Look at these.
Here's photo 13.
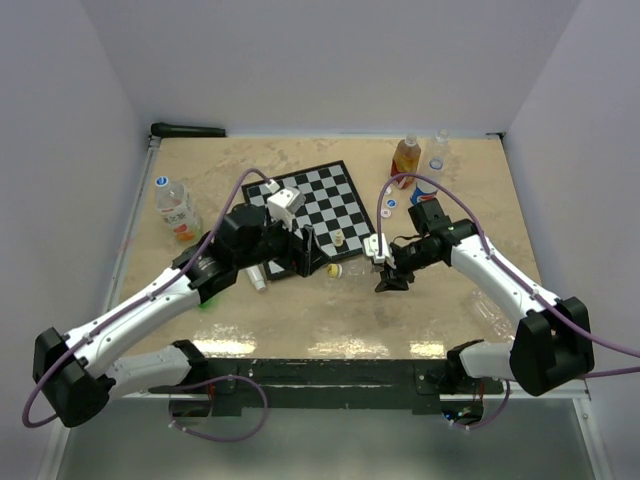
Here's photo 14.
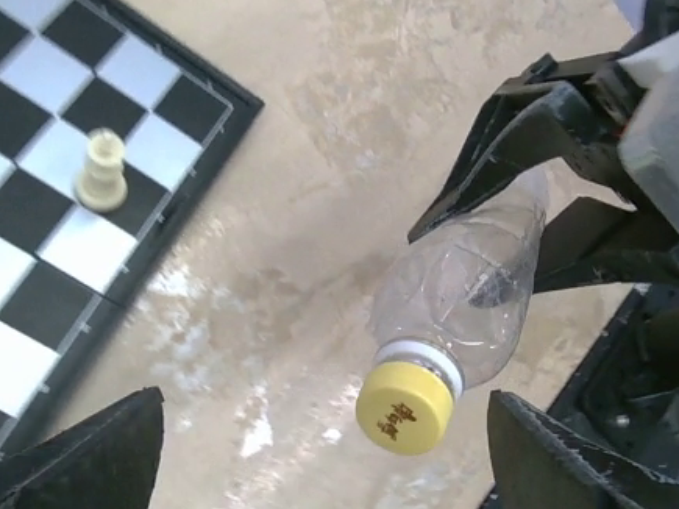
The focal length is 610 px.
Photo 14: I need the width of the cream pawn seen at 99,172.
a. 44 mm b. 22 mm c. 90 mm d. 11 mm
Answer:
b.
